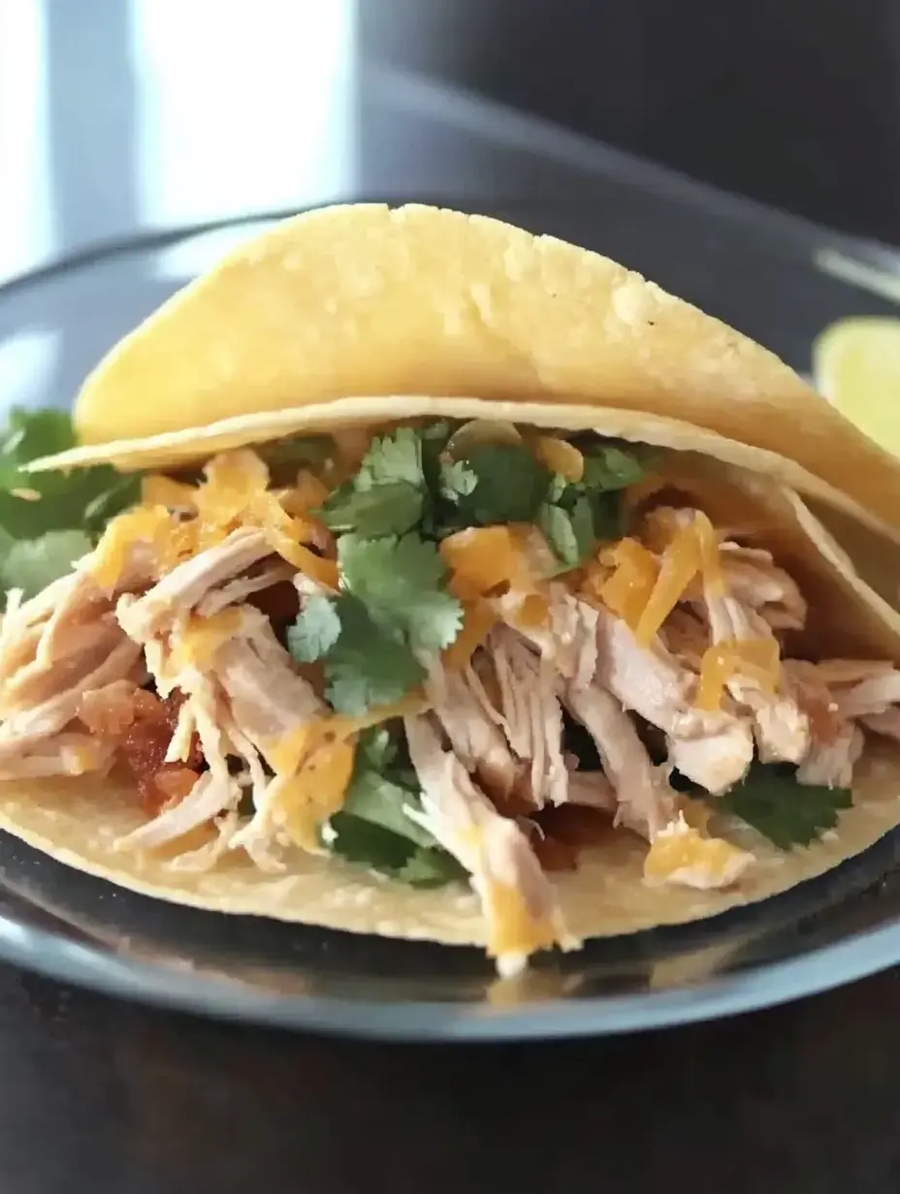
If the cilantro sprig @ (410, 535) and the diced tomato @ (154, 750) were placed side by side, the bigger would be the cilantro sprig.
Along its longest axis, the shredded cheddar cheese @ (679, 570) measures 0.9 inches.
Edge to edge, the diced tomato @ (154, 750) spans 0.5 inches.
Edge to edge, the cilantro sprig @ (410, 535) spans 1.2 inches.
